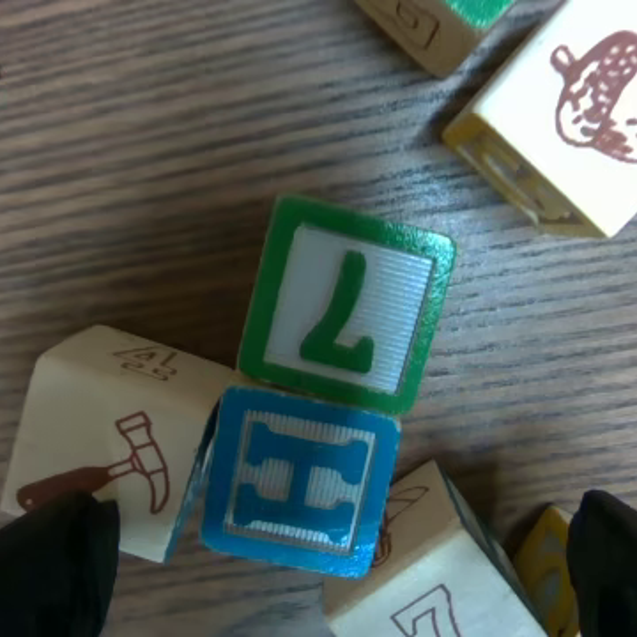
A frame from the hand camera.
- With the camera looking straight north, which compass direction, west or east, leads from the hammer cube at pixel (x=108, y=462) toward the acorn cube at pixel (x=620, y=107)?
- East.
- If a sheet slid horizontally across the camera's lens and covered the acorn cube at pixel (x=620, y=107) before the hammer cube at pixel (x=108, y=462), which side did it come in from, right or left?
- Right.
- Cropping in from just one edge, from which edge, top or bottom, would the acorn cube at pixel (x=620, y=107) survive longer than the hammer cube at pixel (x=108, y=462)?
- Bottom.
